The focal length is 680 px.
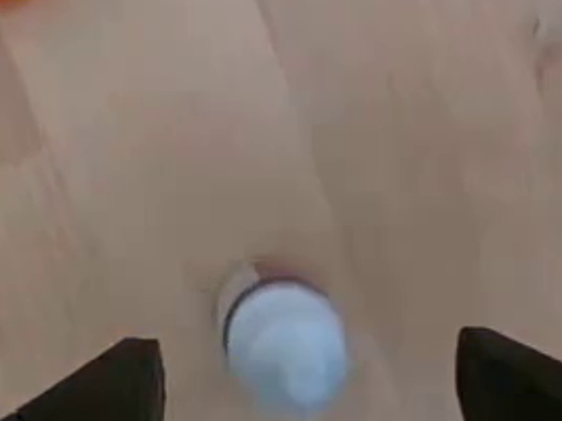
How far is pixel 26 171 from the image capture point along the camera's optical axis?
0.123m

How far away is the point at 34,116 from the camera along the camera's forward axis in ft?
0.405

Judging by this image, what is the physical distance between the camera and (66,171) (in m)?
0.124

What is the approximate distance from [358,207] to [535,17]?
50 millimetres

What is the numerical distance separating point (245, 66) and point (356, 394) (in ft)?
0.219

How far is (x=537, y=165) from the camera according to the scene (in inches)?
5.36

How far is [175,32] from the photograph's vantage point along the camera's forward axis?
12.6 cm

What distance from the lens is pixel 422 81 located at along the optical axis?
0.435ft

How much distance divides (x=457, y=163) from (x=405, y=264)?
22mm

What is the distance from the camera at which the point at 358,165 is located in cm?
13.1

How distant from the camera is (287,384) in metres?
0.093

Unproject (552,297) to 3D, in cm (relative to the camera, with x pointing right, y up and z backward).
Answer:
(5.4, -1.8, -13.7)

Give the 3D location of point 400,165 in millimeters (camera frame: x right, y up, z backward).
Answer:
(23, 9, -133)

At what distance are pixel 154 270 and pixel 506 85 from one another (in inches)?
3.01
